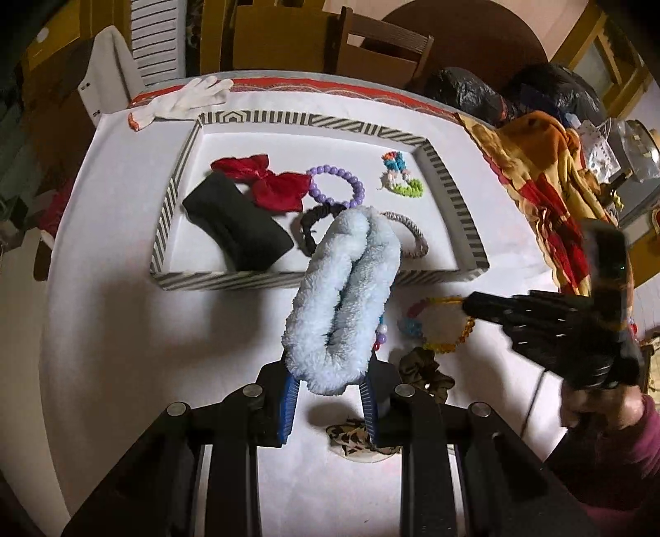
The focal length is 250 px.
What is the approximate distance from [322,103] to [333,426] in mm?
460

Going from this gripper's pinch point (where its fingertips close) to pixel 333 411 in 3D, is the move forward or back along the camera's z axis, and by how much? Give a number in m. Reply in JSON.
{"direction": "forward", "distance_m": 0.052}

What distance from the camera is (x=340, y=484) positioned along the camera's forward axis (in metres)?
0.156

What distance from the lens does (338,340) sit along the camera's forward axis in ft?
0.289

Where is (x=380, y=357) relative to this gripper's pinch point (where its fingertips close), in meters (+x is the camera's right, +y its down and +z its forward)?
(0.043, 0.035, 0.080)

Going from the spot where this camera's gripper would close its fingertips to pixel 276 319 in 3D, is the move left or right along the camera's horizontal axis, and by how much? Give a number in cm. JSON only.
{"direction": "left", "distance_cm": 4.4}

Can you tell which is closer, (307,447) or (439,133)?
(307,447)

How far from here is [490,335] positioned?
0.833 feet

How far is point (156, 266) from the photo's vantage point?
0.162 meters

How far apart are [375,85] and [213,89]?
1.228 feet

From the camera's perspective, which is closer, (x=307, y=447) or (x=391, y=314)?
(x=307, y=447)

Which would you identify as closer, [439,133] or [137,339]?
[137,339]

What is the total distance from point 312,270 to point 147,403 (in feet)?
0.584

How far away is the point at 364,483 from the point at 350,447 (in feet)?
0.163

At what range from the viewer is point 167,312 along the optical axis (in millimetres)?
179

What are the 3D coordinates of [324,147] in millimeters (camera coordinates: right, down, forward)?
(-8, -171, 304)

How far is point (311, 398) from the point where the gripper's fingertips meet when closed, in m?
0.082

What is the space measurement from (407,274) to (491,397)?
7.06 inches

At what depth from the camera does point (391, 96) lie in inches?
18.12

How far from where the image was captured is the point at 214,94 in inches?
11.92

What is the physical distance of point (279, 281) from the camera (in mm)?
194

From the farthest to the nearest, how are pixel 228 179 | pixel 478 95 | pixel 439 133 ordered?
1. pixel 478 95
2. pixel 439 133
3. pixel 228 179

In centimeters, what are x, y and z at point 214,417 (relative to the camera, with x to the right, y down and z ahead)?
(-3.9, 4.7, 6.9)

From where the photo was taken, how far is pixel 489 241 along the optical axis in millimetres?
322

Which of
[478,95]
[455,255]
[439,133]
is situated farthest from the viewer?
[478,95]

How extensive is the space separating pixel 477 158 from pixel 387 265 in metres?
0.518

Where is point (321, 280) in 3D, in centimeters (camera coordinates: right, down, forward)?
(-0.3, 0.1, 9.7)
